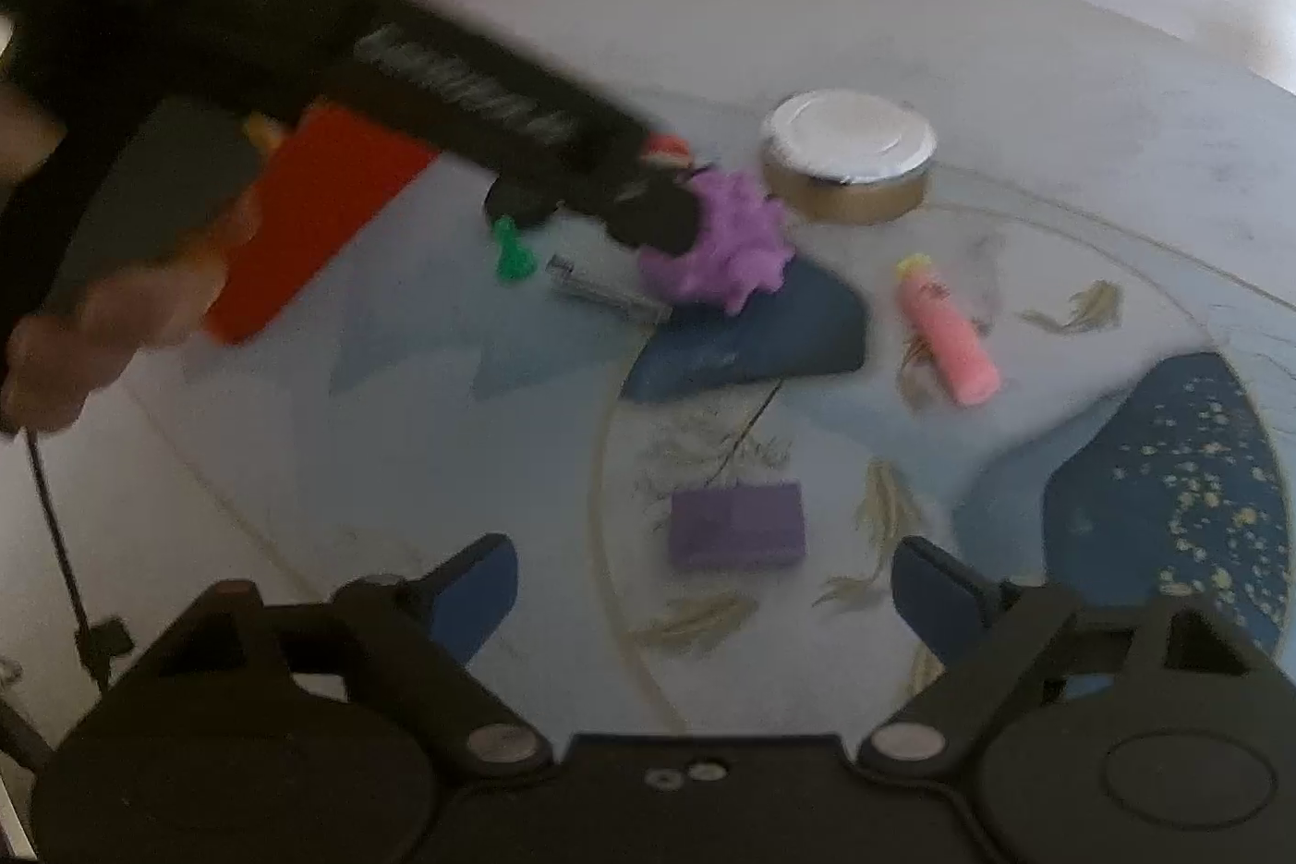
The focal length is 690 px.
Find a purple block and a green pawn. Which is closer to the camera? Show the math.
Purple block: pixel (734, 528), depth: about 18.9 cm
Green pawn: pixel (514, 264), depth: about 26.9 cm
Comparison: 18.9 < 26.9
Answer: purple block
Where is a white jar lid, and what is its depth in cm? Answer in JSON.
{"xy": [827, 136], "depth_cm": 27.7}
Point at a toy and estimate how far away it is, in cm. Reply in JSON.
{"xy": [740, 256], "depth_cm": 22.2}
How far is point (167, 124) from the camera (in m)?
0.098
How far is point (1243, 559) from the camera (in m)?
0.173
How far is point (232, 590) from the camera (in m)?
0.076
